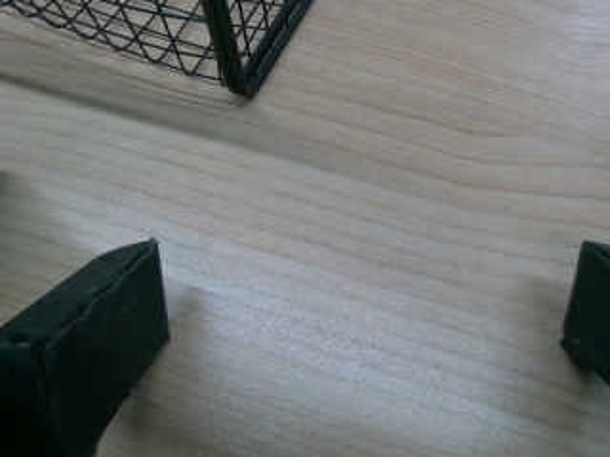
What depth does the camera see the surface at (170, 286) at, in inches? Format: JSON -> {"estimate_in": 4.1}
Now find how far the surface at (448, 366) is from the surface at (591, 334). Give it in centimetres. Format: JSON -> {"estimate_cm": 3.0}
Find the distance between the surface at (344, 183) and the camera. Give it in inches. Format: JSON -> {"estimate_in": 4.5}
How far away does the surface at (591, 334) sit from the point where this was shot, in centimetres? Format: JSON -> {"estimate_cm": 7.4}
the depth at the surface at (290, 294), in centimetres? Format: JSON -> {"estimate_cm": 10.2}
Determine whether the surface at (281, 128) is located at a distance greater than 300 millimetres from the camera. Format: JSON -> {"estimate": false}
